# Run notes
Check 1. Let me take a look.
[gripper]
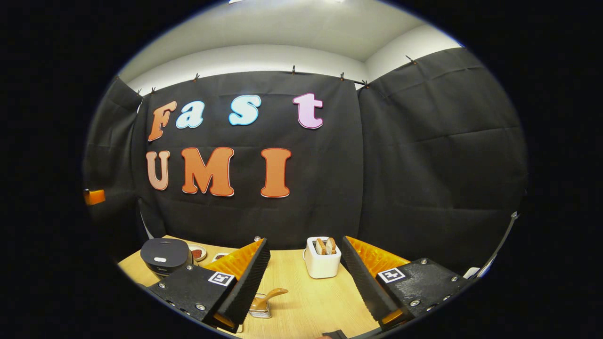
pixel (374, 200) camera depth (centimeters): 86.1
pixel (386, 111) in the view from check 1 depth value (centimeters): 79.2
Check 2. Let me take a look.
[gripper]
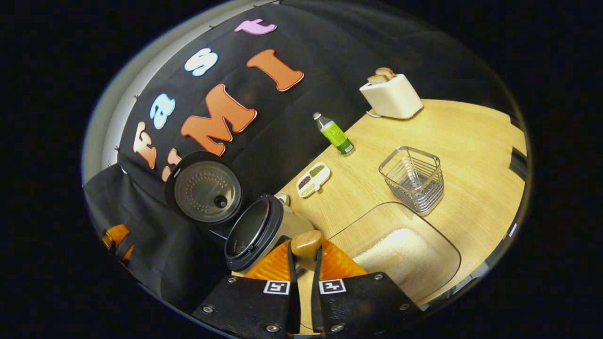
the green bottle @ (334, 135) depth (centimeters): 51.8
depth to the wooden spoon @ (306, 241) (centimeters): 11.6
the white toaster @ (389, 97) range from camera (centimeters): 38.4
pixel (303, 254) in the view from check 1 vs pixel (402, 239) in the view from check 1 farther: pixel (303, 254) in the view from check 1
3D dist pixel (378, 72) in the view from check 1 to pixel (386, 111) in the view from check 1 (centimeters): 129.4
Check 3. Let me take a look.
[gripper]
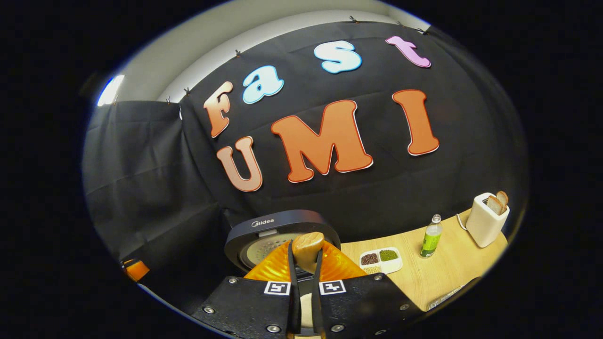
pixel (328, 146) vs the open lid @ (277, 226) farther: pixel (328, 146)
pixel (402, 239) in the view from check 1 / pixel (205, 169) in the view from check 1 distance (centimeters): 122.1
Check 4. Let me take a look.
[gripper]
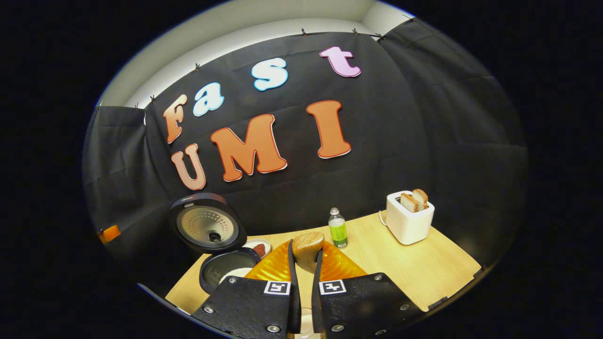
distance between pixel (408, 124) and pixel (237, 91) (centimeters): 98.2
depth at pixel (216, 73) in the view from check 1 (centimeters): 78.1
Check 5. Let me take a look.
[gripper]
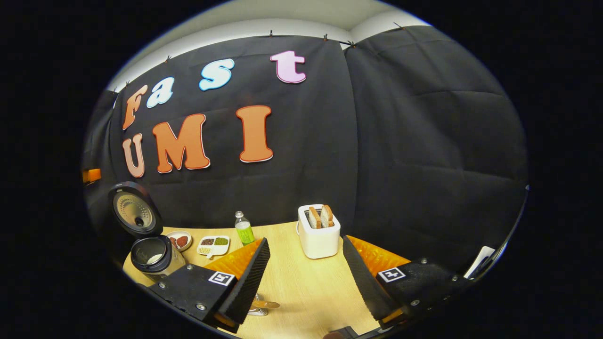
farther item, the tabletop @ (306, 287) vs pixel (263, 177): pixel (263, 177)
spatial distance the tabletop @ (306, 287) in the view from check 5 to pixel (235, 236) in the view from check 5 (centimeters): 48.7
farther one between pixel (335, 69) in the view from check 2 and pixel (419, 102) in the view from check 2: pixel (335, 69) in the view from check 2
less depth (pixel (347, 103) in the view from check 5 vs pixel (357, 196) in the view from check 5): pixel (347, 103) in the view from check 5
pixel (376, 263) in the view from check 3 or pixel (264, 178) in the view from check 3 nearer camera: pixel (376, 263) in the view from check 3
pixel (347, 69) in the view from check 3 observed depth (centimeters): 48.4
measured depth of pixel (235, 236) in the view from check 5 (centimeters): 66.8
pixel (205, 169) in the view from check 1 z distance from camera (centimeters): 78.0
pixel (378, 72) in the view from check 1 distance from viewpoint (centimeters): 137.6
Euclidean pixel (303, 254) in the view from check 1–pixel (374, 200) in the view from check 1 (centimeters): 58.3
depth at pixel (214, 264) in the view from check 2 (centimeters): 75.4
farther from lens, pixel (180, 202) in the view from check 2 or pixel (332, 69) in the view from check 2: pixel (332, 69) in the view from check 2
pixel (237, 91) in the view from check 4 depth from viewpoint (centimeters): 66.1
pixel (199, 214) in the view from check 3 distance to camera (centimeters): 79.0
